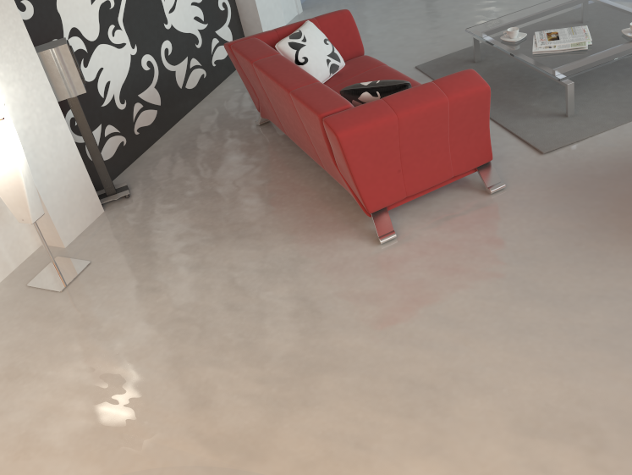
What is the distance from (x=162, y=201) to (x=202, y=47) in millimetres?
1736

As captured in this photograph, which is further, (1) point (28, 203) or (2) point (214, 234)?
(2) point (214, 234)

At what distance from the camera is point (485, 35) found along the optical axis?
5296 millimetres

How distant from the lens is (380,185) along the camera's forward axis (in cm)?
400

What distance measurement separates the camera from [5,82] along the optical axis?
4.14m

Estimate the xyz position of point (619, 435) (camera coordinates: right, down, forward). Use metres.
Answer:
(1.12, 0.73, 2.83)

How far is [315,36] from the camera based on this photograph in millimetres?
4967

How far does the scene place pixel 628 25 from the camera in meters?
4.96

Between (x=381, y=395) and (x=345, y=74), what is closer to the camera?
(x=381, y=395)

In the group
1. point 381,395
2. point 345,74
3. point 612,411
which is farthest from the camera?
point 345,74

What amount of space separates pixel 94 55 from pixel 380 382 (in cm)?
309

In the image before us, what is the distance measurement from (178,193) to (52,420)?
6.18ft

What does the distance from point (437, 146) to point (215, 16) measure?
292 cm

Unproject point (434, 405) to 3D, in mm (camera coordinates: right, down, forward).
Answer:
(484, 684, 3112)

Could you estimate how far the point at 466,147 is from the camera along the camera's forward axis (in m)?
4.14

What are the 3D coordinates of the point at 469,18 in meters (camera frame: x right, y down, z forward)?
(1.32, -1.89, 6.40)

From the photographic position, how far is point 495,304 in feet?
11.5

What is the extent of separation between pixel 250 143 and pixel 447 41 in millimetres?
1952

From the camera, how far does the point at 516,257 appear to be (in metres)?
3.75

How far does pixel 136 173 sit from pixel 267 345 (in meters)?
2.23

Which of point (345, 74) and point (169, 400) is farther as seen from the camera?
point (345, 74)

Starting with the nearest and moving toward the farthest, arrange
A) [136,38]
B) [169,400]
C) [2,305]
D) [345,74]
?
[169,400] < [2,305] < [345,74] < [136,38]

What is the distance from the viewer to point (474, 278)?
369 cm
